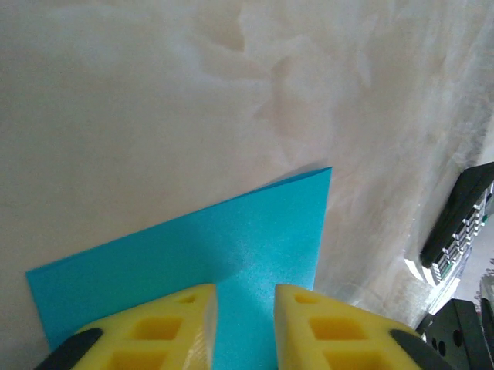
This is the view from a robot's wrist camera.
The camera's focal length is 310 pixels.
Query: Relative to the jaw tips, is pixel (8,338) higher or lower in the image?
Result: lower
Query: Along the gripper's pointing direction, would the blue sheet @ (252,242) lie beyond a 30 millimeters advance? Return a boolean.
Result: false
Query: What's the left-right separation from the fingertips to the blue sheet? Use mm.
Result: 3 millimeters right
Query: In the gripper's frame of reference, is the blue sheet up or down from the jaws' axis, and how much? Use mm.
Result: 12 millimeters up
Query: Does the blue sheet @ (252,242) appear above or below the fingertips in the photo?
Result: above
